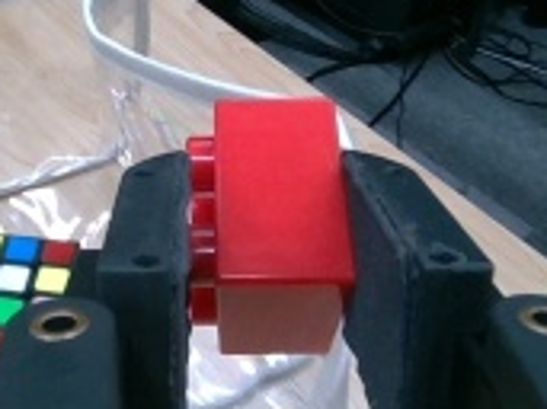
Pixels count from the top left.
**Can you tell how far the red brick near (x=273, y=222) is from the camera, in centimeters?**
9.9

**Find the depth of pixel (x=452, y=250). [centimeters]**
7.8

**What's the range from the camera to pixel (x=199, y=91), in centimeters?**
23.5

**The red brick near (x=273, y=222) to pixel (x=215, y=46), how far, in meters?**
0.530

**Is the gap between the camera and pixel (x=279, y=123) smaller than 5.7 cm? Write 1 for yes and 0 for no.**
0

